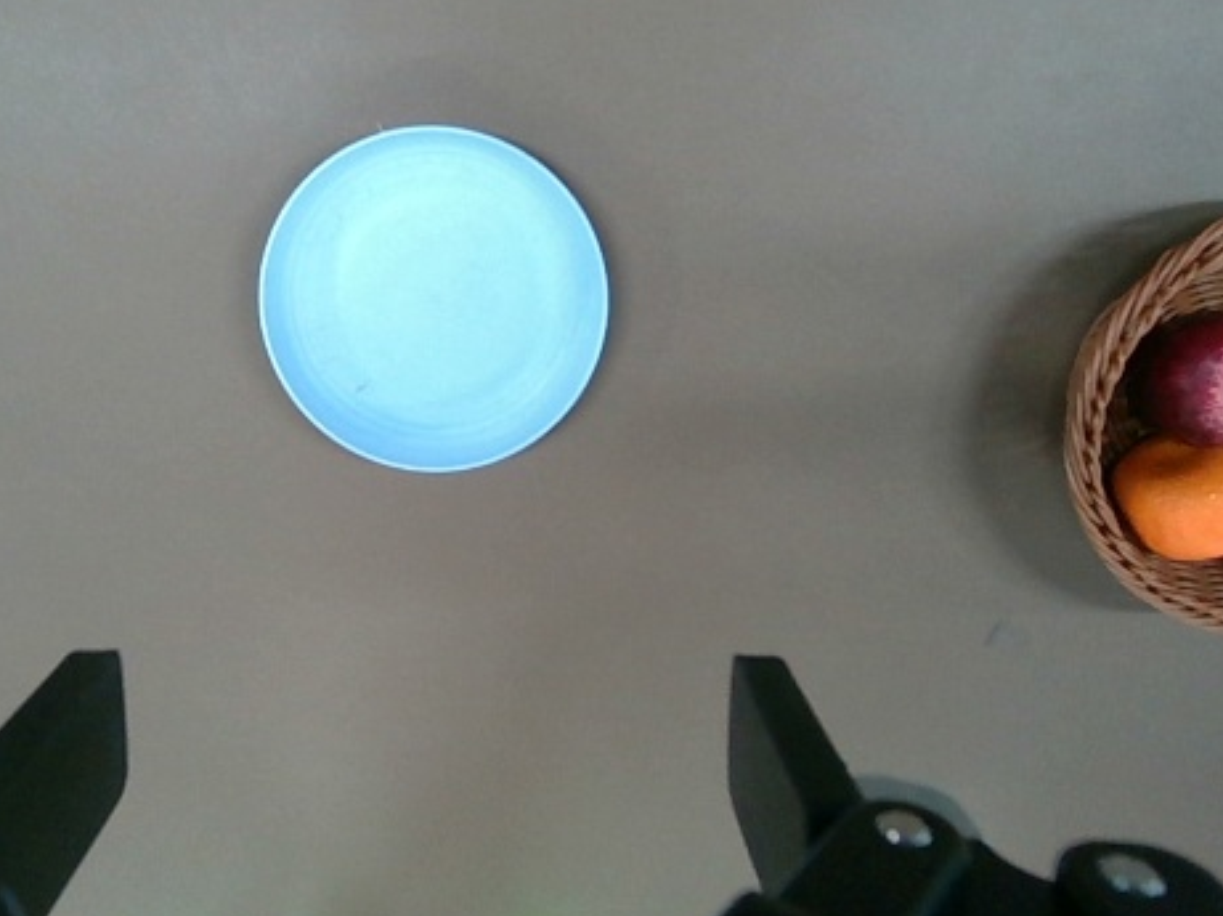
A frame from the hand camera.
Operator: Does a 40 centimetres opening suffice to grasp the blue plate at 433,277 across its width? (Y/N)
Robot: Y
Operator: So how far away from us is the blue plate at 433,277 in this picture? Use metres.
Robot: 0.605
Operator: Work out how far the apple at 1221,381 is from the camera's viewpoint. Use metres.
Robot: 0.521
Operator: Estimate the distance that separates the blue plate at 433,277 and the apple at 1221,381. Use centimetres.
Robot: 42.0
